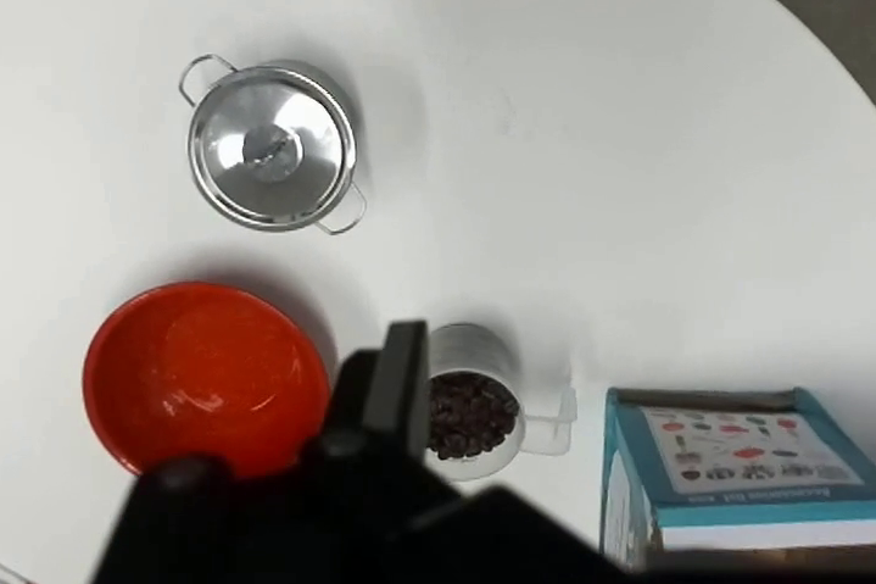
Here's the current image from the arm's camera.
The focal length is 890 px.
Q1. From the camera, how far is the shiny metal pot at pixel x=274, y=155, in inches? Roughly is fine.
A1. 21 in

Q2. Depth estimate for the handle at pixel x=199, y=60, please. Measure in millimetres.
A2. 574 mm

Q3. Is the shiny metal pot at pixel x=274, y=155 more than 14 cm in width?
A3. no

